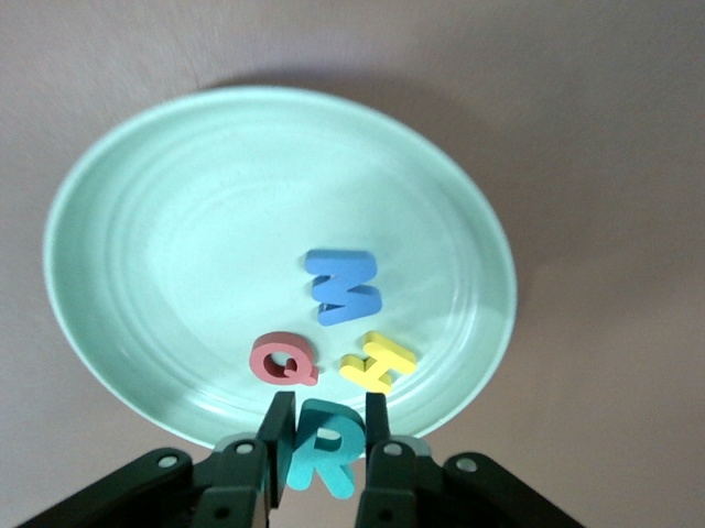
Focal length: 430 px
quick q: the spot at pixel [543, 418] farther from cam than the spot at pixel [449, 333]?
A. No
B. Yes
B
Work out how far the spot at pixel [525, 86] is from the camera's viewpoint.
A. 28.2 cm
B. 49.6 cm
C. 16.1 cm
C
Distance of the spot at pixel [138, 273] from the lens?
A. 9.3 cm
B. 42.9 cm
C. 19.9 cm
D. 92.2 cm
C
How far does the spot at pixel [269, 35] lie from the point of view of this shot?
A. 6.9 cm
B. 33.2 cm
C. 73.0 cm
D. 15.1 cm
D
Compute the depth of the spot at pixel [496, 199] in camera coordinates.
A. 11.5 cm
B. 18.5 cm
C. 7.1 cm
B
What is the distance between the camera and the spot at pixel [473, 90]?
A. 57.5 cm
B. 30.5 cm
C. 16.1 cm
C
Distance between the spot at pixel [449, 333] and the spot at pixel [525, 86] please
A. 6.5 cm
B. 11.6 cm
B
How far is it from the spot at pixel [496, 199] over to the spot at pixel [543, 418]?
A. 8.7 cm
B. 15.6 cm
B
